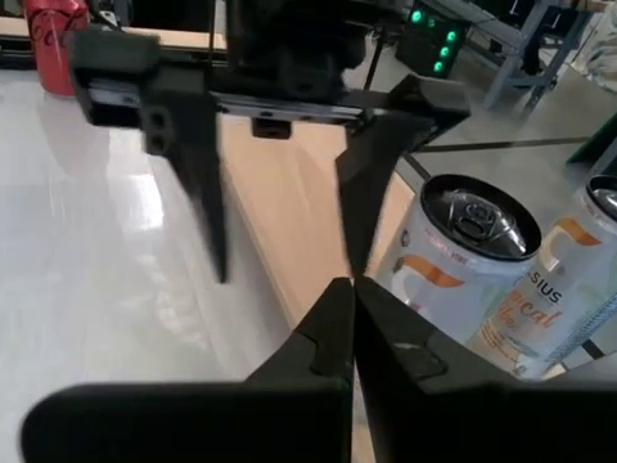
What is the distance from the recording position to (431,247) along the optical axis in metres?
0.173

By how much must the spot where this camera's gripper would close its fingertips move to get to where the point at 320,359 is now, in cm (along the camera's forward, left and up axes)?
(-4.5, 1.0, -0.2)

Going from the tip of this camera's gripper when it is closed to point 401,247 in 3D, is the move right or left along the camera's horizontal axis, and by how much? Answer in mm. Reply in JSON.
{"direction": "right", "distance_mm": 31}

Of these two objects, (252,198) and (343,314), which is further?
(252,198)

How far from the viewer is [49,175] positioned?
1.408ft

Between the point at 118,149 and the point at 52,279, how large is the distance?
197mm

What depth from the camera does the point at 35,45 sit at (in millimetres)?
495

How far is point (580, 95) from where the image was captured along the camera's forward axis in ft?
12.629

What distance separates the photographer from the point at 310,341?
7.0 cm

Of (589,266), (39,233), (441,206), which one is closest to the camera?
(441,206)

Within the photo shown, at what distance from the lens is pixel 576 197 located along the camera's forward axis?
0.231 m

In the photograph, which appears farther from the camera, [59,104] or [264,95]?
[59,104]

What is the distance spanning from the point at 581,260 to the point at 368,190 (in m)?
0.126

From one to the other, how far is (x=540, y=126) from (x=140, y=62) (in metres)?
3.520

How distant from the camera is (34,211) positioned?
15.34 inches

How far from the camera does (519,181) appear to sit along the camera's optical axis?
2.376 m

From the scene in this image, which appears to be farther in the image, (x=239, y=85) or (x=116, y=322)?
(x=116, y=322)

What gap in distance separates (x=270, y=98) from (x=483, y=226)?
0.362 ft

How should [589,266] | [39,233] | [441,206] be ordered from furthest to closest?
1. [39,233]
2. [589,266]
3. [441,206]

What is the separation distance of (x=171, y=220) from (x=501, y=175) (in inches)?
92.74

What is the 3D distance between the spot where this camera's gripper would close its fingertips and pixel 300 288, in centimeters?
22.5

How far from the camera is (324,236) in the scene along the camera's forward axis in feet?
1.261

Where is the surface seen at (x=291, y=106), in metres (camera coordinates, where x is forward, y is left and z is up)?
(0.196, 0.008, 0.059)

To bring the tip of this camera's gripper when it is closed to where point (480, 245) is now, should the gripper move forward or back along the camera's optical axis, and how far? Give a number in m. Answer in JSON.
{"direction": "forward", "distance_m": 0.058}

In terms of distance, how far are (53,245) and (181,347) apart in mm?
155

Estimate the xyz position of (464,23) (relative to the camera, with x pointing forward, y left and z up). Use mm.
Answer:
(3102, -1186, 1573)

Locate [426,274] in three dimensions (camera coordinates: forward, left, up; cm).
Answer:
(17.9, -5.1, -1.9)
